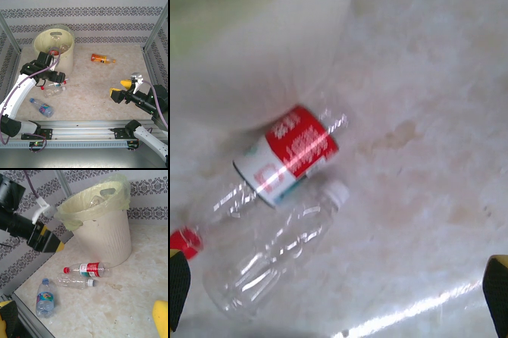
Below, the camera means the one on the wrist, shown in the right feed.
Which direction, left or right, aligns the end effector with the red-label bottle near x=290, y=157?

left

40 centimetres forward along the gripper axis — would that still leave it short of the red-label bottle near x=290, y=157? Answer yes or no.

No.

